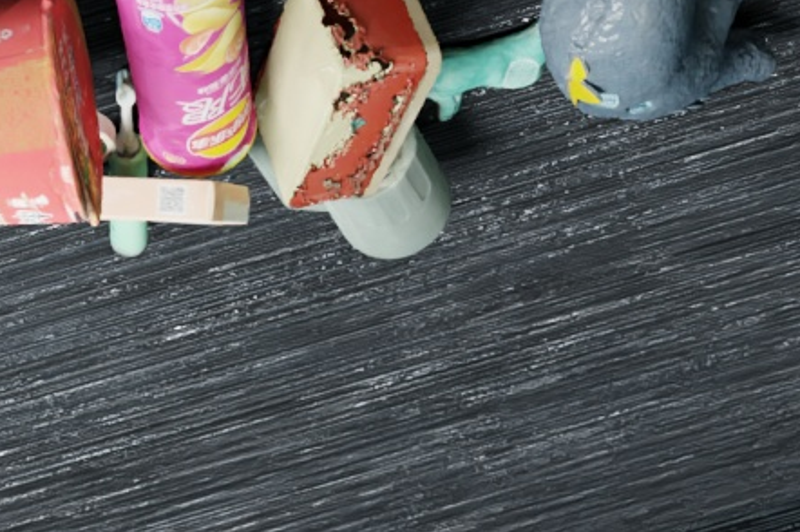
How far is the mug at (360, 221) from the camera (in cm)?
112.6
